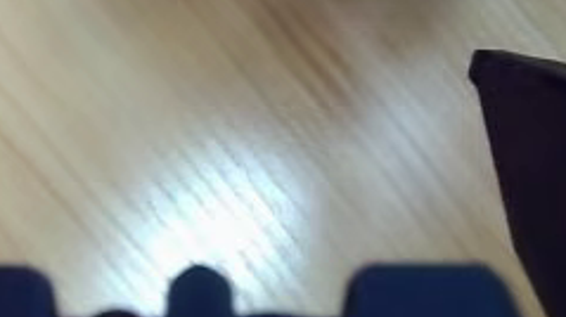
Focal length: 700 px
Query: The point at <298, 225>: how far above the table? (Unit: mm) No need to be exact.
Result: 0 mm.
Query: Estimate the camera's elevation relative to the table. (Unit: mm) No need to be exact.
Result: 198 mm.
